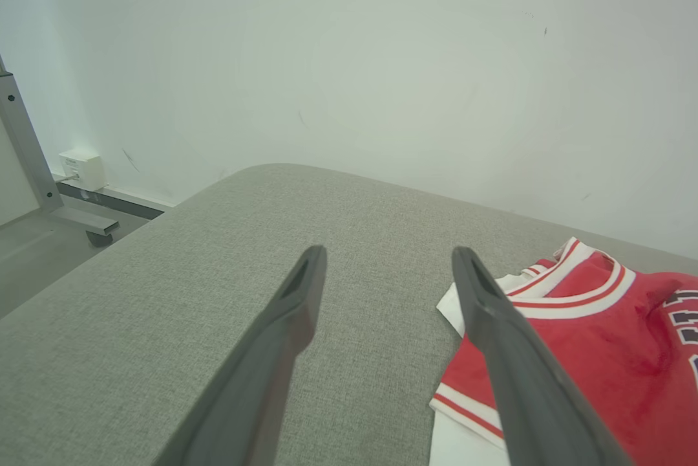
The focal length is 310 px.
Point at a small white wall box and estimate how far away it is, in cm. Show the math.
Pixel: (80, 164)
Endpoints: (78, 151), (88, 189)
Size in the image = sqrt((88 - 78)^2 + (189 - 151)^2) = 39 px
Physical size: about 9.8 cm
Distance = focal length * physical size / size in the image = 310 * 9.8 / 39 = 77.9 cm
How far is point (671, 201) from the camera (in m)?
0.569
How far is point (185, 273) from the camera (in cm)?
25.9
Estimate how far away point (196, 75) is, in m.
0.632
